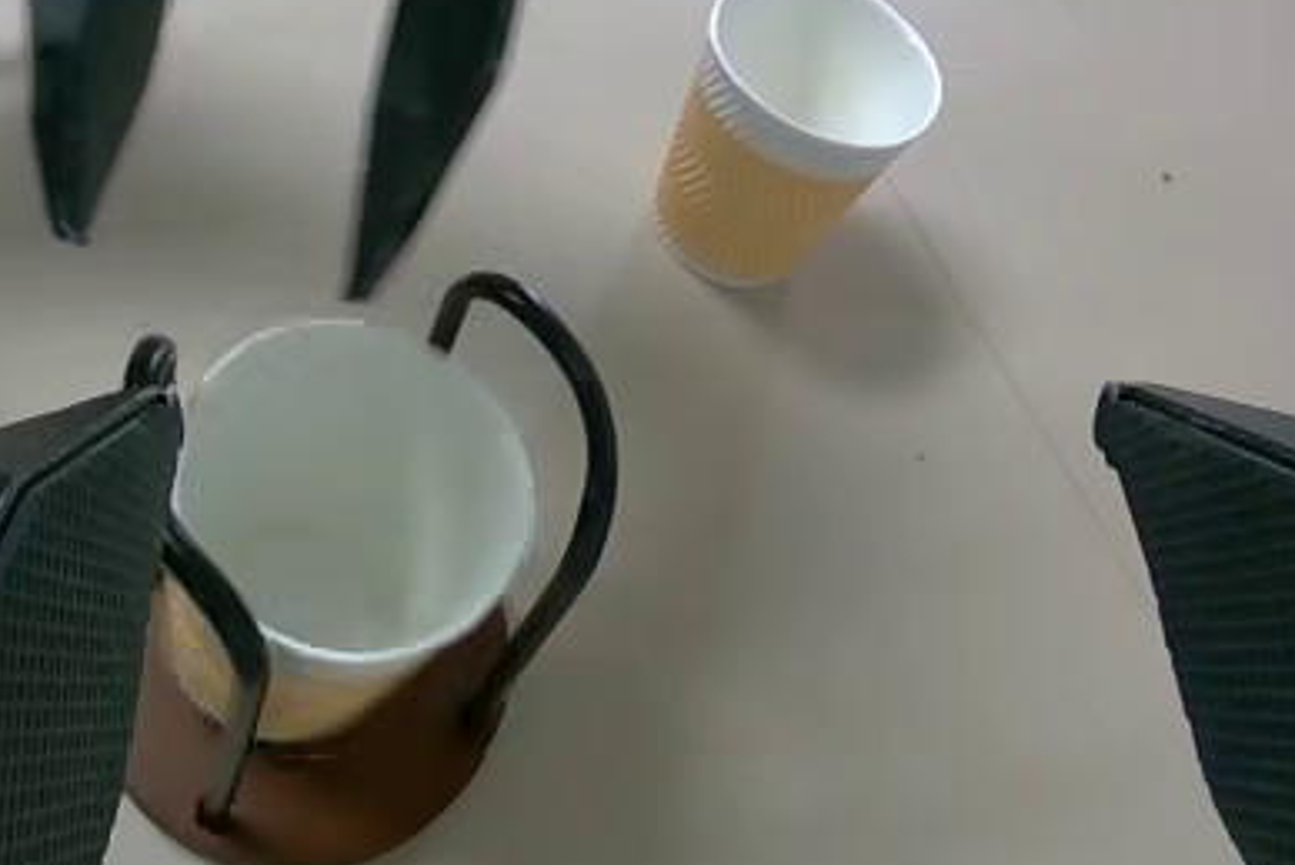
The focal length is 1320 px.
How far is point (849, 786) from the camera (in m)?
0.347
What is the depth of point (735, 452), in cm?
40.0
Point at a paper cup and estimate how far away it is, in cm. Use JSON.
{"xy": [816, 88], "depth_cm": 42.5}
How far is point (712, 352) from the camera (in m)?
0.420
